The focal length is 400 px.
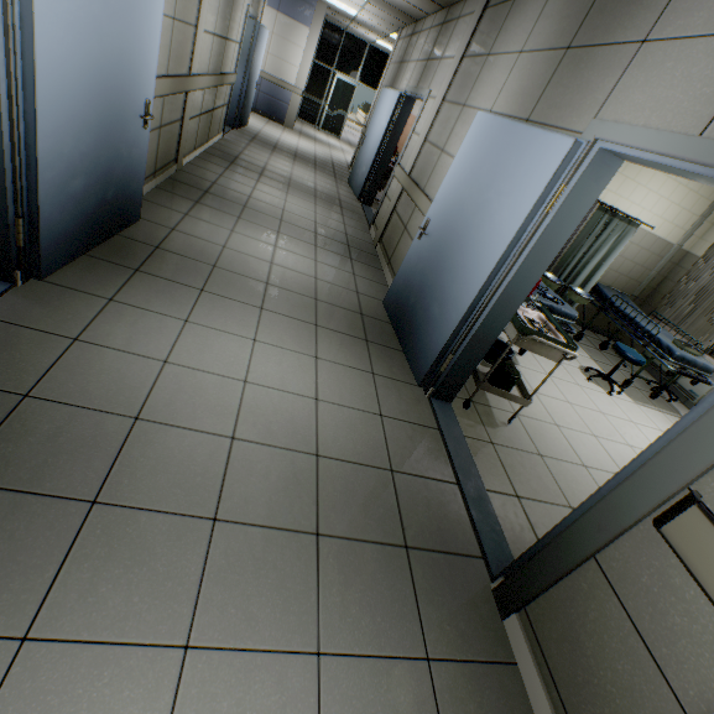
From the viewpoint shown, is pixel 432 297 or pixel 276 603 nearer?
pixel 276 603

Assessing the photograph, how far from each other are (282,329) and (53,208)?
167cm

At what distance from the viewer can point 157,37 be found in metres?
2.96

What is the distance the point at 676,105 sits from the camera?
1895 mm

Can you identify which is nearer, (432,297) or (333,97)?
(432,297)

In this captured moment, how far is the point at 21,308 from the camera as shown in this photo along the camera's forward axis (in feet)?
7.76

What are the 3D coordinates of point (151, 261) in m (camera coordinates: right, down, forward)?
(-1.73, -0.80, 3.33)

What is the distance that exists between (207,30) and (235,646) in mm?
6399

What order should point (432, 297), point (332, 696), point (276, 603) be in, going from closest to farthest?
point (332, 696) < point (276, 603) < point (432, 297)

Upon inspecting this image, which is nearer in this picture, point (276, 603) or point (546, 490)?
point (276, 603)

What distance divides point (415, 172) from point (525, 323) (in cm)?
323

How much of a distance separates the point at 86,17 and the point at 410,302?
2.94 m

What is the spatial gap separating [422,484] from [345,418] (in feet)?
2.17

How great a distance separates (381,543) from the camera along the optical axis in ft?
6.81

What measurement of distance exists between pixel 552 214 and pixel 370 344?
1.81 meters

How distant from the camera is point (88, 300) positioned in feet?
8.70

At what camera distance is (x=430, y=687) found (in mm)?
1634

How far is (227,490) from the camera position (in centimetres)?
197

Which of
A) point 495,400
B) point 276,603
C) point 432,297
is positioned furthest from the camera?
point 495,400

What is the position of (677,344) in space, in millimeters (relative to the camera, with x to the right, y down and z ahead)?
(4171, -161, 5145)

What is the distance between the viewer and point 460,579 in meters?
2.09

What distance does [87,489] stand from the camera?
1712mm

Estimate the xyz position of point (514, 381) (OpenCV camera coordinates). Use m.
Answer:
(1.35, 0.21, 3.39)
